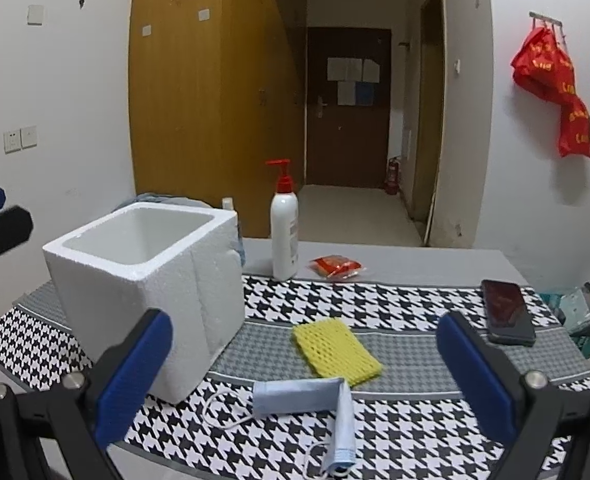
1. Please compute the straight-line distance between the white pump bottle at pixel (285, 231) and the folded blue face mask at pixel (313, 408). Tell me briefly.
Around 0.286 meters.
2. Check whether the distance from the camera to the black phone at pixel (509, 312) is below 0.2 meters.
no
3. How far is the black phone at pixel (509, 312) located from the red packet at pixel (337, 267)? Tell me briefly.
Around 0.296 meters, point to point.
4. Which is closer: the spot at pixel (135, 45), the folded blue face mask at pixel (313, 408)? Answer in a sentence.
That would be the folded blue face mask at pixel (313, 408).
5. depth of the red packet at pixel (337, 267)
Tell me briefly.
About 0.533 meters.
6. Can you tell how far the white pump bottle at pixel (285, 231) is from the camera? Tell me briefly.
About 0.507 meters from the camera.
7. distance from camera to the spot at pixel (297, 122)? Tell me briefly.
Roughly 3.396 meters from the viewpoint.
